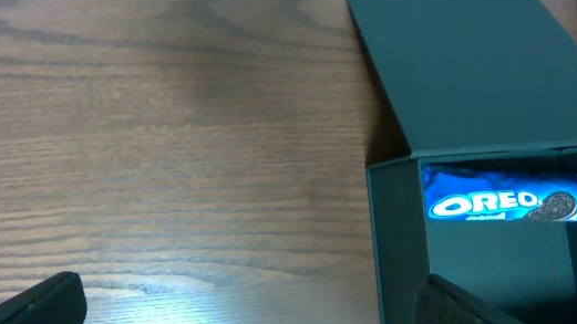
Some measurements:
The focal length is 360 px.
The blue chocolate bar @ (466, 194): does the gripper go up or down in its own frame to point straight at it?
Go down.
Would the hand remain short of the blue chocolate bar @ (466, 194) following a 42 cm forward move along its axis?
No.
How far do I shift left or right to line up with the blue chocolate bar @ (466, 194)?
It's 18.2 cm to the right.
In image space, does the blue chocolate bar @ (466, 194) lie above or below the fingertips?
In the picture, the blue chocolate bar @ (466, 194) is above the fingertips.
